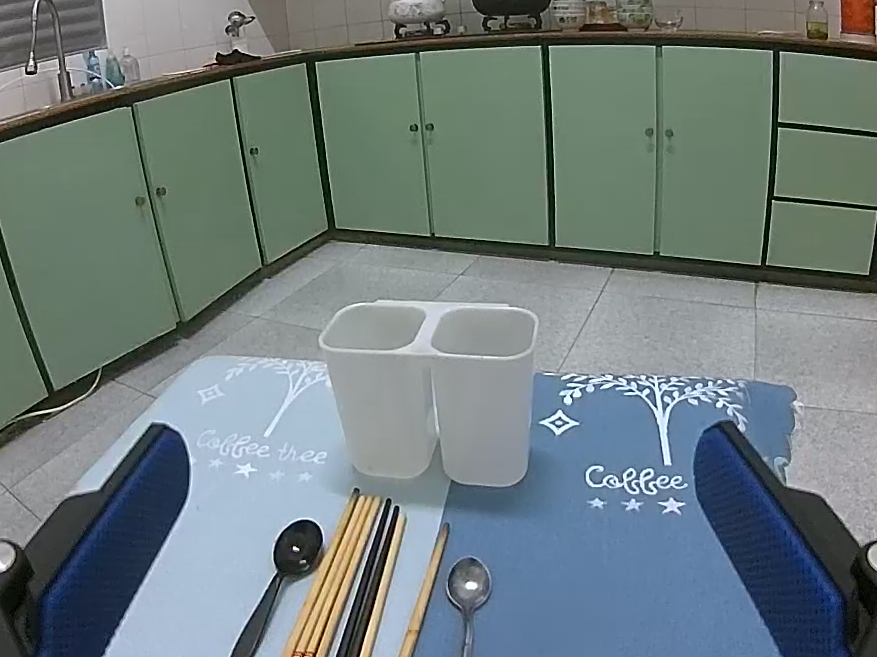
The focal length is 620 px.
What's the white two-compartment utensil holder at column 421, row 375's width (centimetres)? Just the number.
14.2
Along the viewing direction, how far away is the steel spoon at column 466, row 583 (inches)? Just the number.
14.0
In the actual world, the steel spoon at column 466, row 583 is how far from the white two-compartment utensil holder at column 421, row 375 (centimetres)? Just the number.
14.6
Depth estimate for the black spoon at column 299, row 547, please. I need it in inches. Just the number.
15.1
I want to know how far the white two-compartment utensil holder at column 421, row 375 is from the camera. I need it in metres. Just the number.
0.419
